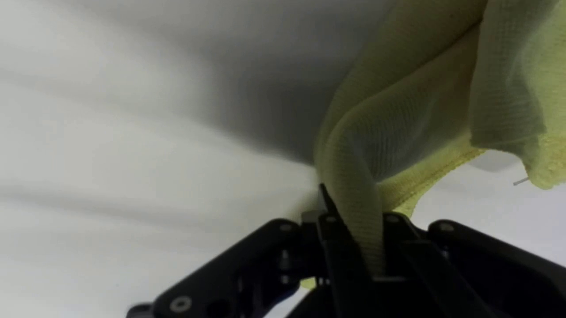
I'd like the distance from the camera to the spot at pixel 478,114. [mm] 145 mm
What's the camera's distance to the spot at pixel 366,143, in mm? 141 mm
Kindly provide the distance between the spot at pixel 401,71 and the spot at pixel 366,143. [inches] 1.5 in
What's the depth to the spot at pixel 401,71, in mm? 148 mm
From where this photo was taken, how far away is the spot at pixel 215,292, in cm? 8.8 cm
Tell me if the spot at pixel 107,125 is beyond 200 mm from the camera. no
